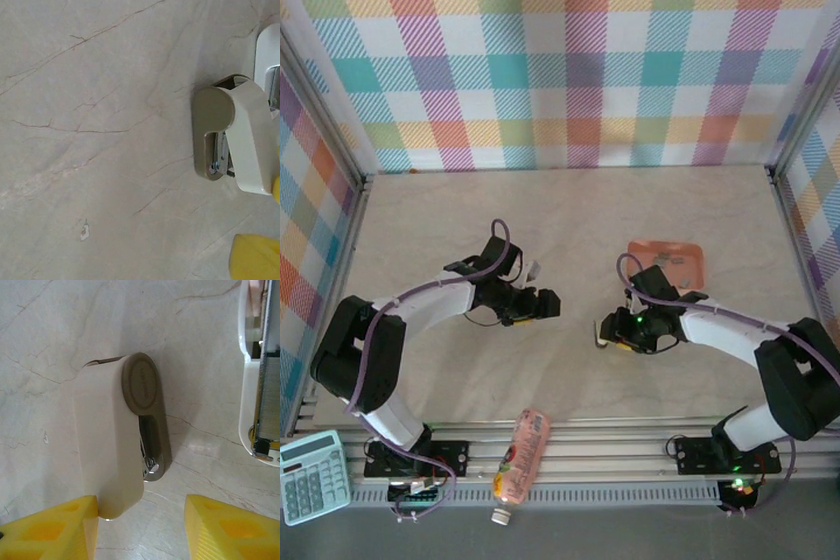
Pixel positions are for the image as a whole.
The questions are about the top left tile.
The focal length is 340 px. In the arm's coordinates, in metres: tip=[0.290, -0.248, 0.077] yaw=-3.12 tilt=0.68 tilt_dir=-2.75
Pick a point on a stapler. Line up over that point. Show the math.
Stapler: at (242, 133)
Going straight down, the gripper lands at: (15, 186)
Gap right in the picture ≈ 0.109 m
Gap up in the picture ≈ 0.012 m
Picture right, in the arm's axes = (cos(yaw), sin(yaw)) = (cos(-3.12), sin(-3.12)) = (-1.000, -0.022)
Picture up, in the arm's axes = (-sin(yaw), cos(yaw)) = (0.022, -1.000)
Move = gap right × picture right + gap up × picture up = 0.109 × (-1.000, -0.022) + 0.012 × (0.022, -1.000) = (-0.109, -0.014) m
Goal = tip + move = (0.290, -0.248) + (-0.109, -0.014) = (0.181, -0.262) m
Distance to move = √((-0.109)² + (-0.014)²) = 0.110 m
Lined up before the move (within 0.02 m)? 0.110 ≥ 0.02, so no
